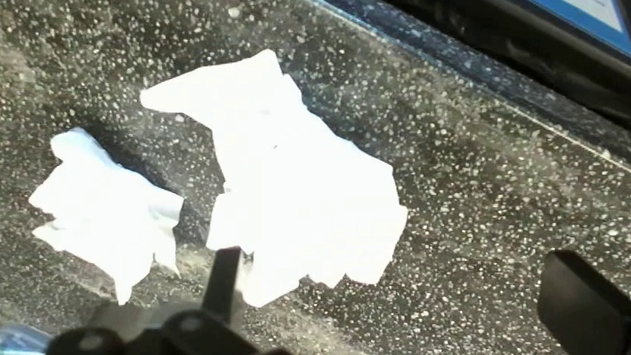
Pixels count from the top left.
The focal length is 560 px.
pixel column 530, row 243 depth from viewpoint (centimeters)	29.0
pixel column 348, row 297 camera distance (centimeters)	35.1
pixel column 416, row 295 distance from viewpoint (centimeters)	33.3
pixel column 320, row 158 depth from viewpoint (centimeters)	25.7
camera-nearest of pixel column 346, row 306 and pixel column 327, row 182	pixel column 327, row 182
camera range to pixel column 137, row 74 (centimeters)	29.6
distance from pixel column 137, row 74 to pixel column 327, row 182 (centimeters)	12.3
